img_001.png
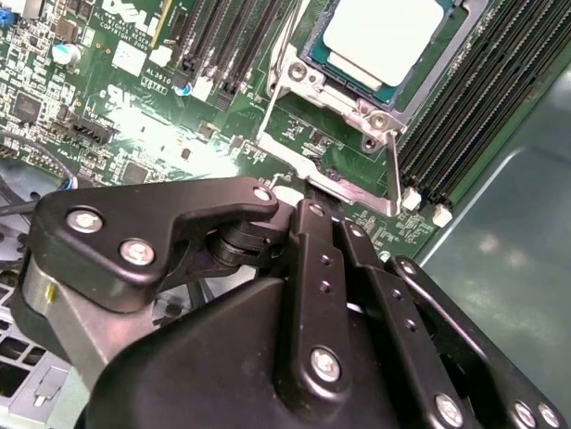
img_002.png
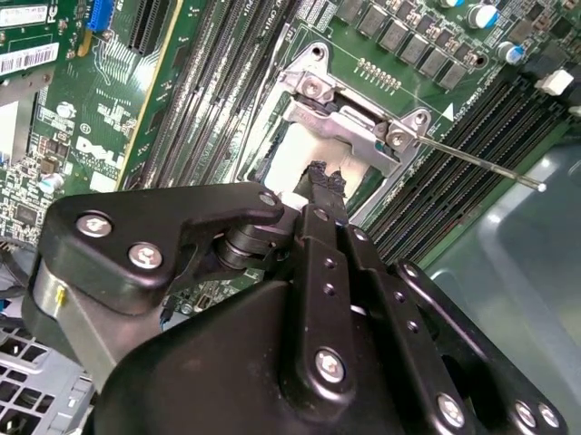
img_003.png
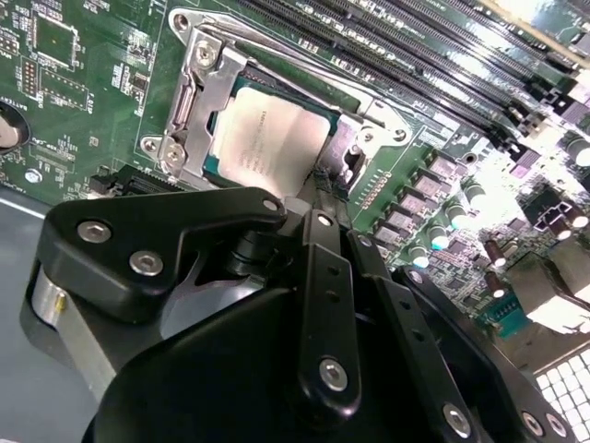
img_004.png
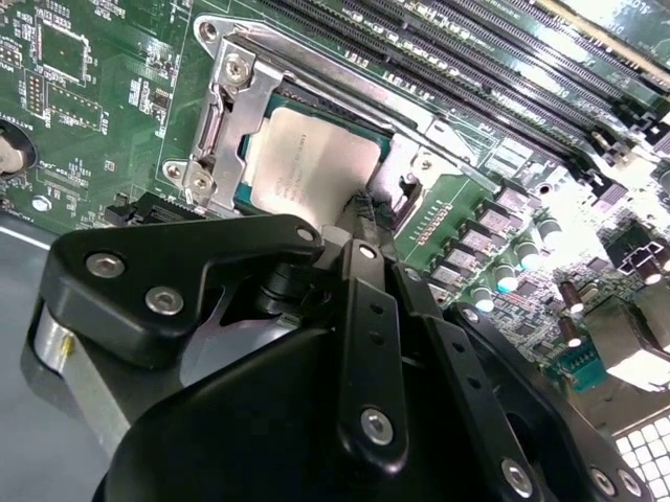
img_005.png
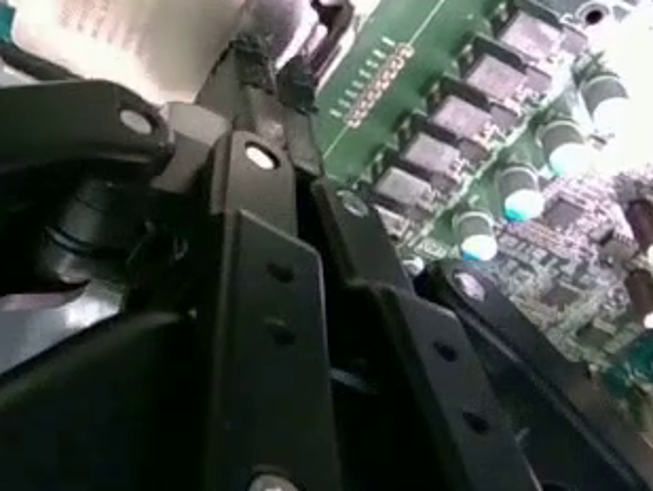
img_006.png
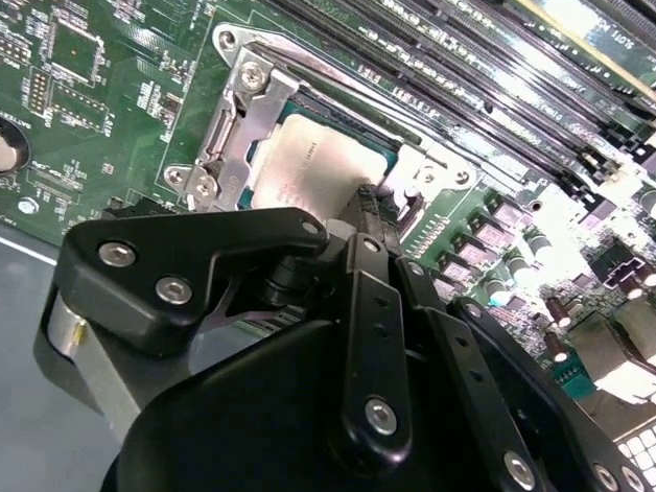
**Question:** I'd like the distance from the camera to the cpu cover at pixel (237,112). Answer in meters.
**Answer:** 0.141

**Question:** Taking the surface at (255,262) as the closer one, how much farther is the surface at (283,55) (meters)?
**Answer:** 0.032

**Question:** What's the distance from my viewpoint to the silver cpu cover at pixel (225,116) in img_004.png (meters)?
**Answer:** 0.141

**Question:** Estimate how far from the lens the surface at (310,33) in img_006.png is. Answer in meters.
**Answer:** 0.129

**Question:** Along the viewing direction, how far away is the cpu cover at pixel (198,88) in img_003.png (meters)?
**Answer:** 0.142

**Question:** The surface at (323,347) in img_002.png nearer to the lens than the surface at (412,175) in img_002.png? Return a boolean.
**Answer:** true

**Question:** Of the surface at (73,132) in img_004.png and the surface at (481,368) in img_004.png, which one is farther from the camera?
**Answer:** surface at (73,132) in img_004.png

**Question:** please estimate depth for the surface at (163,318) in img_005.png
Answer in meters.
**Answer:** 0.087

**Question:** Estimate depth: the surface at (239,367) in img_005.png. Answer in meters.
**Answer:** 0.077

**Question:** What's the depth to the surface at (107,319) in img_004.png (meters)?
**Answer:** 0.067

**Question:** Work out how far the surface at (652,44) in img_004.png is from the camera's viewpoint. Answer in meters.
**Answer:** 0.115

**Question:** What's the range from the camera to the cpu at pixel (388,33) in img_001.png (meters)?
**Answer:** 0.162

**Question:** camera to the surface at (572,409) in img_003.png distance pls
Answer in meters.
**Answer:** 0.157

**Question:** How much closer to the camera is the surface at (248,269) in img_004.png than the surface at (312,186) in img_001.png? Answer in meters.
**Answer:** 0.049

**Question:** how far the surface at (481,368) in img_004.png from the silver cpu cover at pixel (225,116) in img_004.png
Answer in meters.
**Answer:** 0.111

